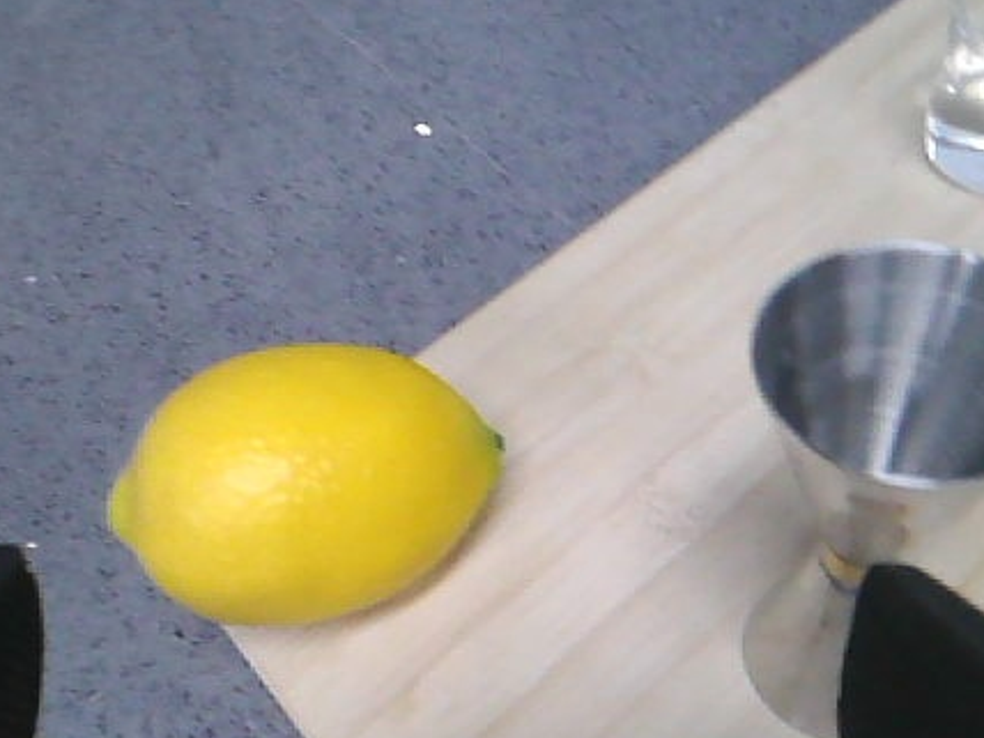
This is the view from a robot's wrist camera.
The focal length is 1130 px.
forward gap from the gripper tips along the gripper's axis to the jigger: 7.6 cm
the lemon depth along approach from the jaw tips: 12.0 cm
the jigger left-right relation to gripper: Right
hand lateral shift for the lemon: 3.0 cm left
